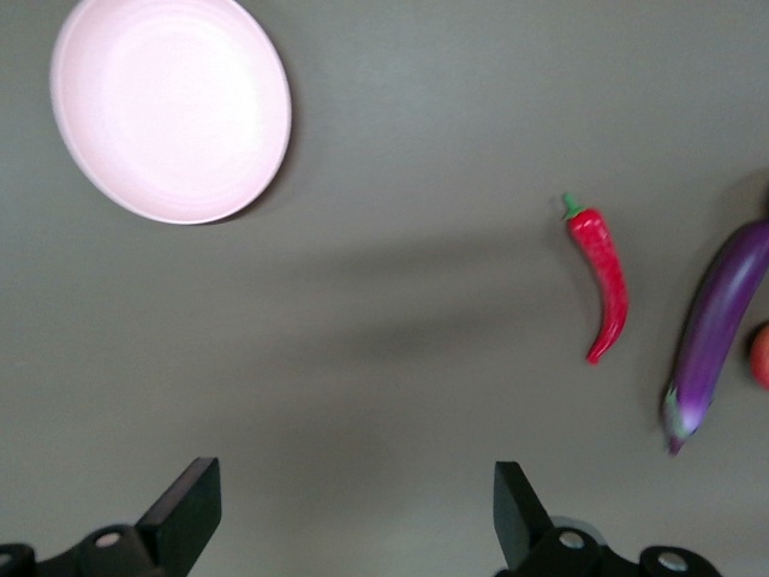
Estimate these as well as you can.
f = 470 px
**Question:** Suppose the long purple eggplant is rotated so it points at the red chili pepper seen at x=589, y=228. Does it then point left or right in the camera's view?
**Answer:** left

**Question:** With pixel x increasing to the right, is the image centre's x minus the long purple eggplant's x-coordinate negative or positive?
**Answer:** negative

